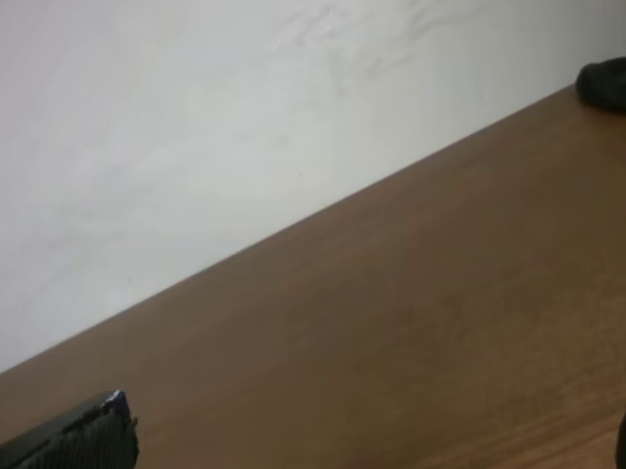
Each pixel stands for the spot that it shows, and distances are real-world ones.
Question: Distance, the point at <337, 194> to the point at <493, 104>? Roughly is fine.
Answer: 0.21 metres

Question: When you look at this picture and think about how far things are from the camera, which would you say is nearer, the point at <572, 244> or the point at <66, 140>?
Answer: The point at <572, 244>

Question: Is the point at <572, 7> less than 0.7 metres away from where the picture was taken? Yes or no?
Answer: Yes

